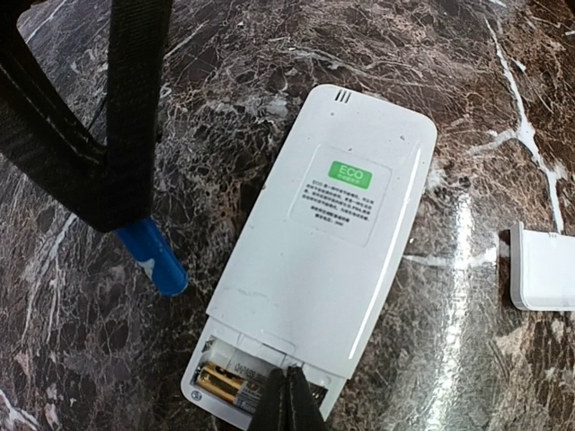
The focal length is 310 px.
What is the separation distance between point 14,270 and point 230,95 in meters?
0.17

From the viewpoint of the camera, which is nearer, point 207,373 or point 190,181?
point 207,373

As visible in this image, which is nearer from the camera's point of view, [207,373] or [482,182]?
[207,373]

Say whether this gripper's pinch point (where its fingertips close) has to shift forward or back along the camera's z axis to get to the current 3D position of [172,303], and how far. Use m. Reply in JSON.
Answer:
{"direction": "forward", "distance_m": 0.028}

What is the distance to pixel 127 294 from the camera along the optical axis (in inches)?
4.88

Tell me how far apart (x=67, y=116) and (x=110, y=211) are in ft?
0.09

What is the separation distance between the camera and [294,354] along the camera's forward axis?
0.09 m

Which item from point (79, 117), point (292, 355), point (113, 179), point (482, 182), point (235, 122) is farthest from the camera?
point (79, 117)

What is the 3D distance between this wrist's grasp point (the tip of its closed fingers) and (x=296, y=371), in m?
0.01

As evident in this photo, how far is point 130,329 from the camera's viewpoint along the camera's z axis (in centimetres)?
11.9

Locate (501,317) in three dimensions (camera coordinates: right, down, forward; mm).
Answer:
(91, 41, 100)

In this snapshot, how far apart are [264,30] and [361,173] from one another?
120 millimetres

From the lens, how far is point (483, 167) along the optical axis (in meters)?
0.12

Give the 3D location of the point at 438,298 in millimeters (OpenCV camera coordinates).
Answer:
(62, 32, 107)

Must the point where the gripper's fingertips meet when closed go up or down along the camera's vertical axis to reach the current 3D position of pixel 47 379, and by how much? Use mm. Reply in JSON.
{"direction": "down", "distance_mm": 32}

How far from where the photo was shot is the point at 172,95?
15.6cm

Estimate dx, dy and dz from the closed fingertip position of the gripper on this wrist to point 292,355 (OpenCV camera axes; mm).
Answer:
(2, -9, 1)

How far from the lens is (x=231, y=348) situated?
0.10 metres

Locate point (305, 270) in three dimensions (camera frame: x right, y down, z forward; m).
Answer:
(0.009, 0.018, 0.100)

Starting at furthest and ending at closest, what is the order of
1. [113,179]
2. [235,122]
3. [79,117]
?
[79,117]
[235,122]
[113,179]

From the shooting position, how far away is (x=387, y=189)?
0.10 metres

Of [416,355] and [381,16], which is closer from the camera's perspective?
[416,355]

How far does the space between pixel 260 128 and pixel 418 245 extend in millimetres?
87

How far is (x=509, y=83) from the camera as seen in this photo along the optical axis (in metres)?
0.13

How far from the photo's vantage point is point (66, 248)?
5.35 inches

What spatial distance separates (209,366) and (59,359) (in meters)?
0.09

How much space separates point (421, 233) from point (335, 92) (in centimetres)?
6.7
